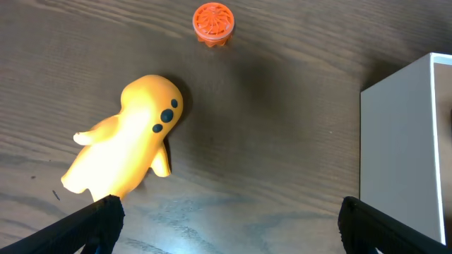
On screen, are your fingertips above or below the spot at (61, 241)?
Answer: above
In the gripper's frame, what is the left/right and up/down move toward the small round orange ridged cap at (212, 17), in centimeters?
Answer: left: 1.8 centimeters / up: 7.0 centimeters
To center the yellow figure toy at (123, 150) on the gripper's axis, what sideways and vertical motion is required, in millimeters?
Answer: left: 95 millimeters / down: 39 millimeters
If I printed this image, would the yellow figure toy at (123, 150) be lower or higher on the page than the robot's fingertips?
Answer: higher
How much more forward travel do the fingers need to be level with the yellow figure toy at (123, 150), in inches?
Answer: 4.2 inches
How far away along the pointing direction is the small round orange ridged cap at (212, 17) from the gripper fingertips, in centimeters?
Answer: 24.3 centimeters
